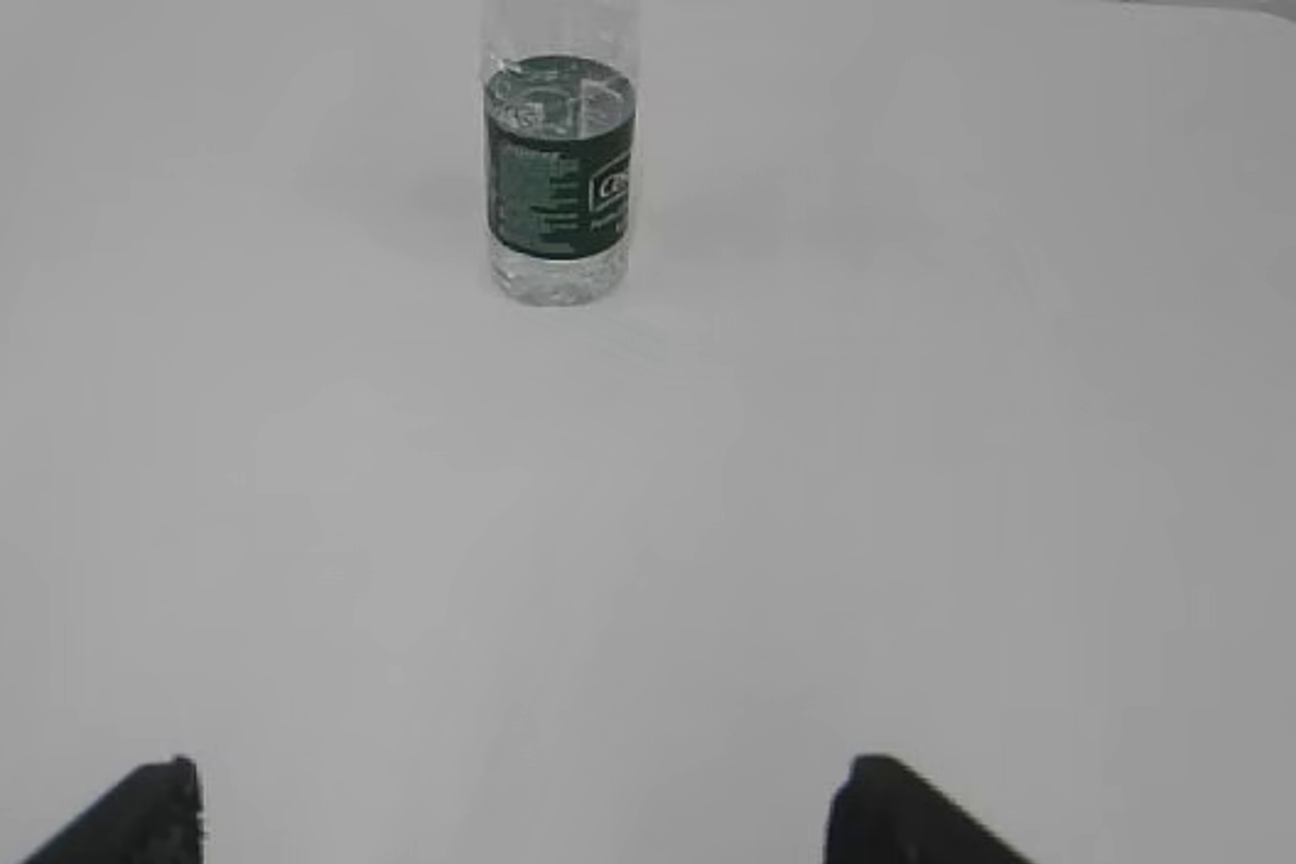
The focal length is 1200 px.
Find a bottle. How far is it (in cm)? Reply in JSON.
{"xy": [563, 60], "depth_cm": 43.0}
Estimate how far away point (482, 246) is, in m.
0.530
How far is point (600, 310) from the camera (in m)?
0.504
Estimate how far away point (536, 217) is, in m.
0.471
